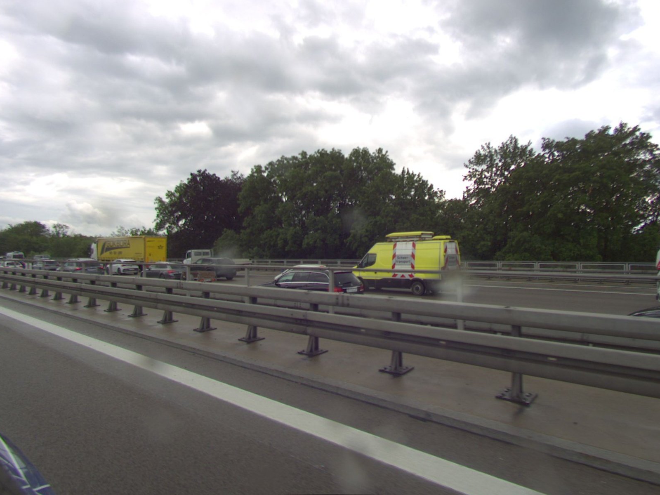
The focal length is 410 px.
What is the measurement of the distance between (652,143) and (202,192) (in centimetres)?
6245

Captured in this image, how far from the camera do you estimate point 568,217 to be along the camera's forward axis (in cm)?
3576

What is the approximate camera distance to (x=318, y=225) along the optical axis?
48.8 meters

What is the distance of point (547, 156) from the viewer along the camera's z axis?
1515 inches

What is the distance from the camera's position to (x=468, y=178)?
5092 centimetres

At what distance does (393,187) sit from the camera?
4559cm

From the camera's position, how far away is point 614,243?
3629 centimetres

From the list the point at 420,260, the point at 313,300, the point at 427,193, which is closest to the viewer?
the point at 313,300

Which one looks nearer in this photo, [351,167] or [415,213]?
[415,213]

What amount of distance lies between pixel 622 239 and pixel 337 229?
2775 cm

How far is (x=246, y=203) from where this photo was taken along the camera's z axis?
61068mm

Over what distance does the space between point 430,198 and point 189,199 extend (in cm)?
4272

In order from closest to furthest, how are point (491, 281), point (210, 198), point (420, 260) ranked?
point (420, 260), point (491, 281), point (210, 198)

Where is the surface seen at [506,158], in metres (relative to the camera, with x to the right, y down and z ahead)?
(20.11, -9.89, 46.66)

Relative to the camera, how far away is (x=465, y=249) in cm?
1966

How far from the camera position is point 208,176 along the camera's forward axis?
75284 millimetres

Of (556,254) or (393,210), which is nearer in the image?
(556,254)

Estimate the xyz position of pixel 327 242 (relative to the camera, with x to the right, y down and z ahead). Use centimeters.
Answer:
(-26, -55, 4777)

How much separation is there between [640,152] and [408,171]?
21739mm

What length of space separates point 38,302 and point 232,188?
215ft

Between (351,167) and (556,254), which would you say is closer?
(556,254)

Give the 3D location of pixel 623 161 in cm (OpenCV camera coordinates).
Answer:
(2484, -703, 3448)

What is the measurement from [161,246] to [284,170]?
2352 cm
